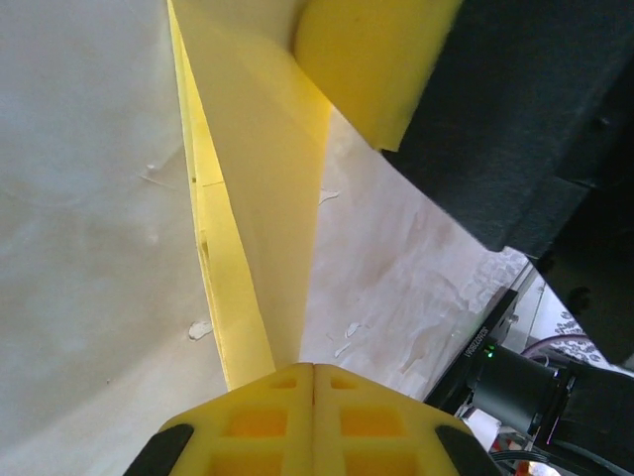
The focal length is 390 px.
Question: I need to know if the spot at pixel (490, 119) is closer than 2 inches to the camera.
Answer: No

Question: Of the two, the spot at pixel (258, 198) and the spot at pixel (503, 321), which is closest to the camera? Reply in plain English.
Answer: The spot at pixel (258, 198) sits closer.

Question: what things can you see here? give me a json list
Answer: ["folded yellow paper", "yellow gripper fingers", "black object with a yellow part", "black cylindrical device with green lights", "cables", "pale marbled surface"]

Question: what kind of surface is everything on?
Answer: a pale, marbled-looking tabletop

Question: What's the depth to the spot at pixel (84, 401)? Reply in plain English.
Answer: The spot at pixel (84, 401) sits about 3 inches away.

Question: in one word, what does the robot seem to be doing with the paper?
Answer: folding

